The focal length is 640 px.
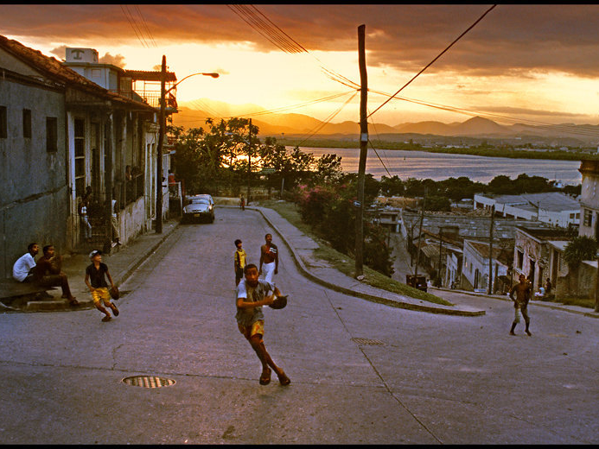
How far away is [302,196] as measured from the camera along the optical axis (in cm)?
3938

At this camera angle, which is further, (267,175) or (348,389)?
(267,175)

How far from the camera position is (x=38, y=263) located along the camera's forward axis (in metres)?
13.5

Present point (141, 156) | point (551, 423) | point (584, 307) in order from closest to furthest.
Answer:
point (551, 423) < point (584, 307) < point (141, 156)

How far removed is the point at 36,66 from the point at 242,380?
42.3ft

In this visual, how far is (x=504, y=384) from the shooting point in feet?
31.6

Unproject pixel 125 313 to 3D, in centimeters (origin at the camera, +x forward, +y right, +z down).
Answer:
(1320, -356, 183)

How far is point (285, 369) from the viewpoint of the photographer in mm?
9554

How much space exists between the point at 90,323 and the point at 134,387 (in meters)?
4.41

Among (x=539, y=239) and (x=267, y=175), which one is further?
(x=267, y=175)

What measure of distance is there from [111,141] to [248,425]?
57.9ft

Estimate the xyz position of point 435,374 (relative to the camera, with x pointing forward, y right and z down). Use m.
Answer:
(9.97, 2.12, 2.35)

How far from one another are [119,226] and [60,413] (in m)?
16.7

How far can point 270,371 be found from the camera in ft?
27.2

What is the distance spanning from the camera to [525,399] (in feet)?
28.8

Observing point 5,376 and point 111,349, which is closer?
point 5,376

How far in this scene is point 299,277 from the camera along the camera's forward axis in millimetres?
21177

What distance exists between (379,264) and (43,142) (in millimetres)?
24893

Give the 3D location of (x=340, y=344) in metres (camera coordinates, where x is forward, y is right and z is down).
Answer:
(11.94, 0.78, 2.25)

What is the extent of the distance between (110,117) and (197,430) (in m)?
17.4

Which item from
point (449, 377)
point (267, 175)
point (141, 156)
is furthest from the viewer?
point (267, 175)

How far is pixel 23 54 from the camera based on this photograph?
17.7 meters

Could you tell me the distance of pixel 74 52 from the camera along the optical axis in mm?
37520
